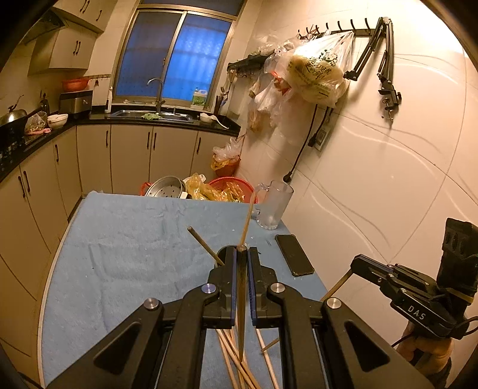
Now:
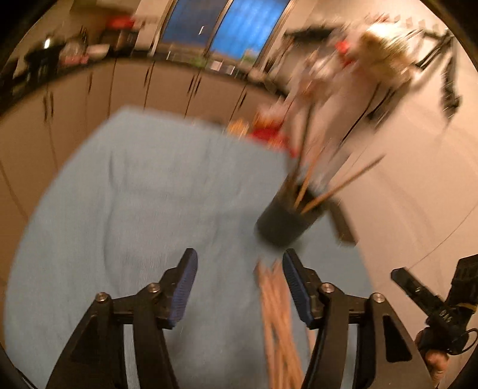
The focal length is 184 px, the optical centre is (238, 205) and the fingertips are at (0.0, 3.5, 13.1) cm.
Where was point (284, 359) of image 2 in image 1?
[246, 380]
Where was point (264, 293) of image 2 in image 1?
[220, 334]
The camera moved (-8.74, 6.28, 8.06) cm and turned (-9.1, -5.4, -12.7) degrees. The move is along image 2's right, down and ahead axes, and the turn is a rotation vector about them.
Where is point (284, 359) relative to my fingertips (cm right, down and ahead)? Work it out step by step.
Same point in image 1: (246, 380)
Lens distortion: too large to triangulate
Estimated depth ~ 17.1 cm
Right of the camera ~ 6.0 cm
Down from the camera ~ 20.0 cm
Offset = (right, down, depth) - fingertips = (6.0, 20.0, 17.1) - (0.0, 3.5, 13.1) = (6.0, 16.5, 4.0) cm
Between the fingers? no
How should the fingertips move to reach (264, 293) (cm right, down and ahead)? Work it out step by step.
Same point in image 1: (220, 334)
Lens distortion: too large to triangulate
Estimated depth ~ 23.2 cm
Right of the camera ~ 3.5 cm
Down from the camera ~ 12.1 cm
Offset = (right, down, depth) - fingertips = (3.5, 12.1, 23.2) - (0.0, 3.5, 13.1) = (3.5, 8.6, 10.1) cm
Between the fingers? no
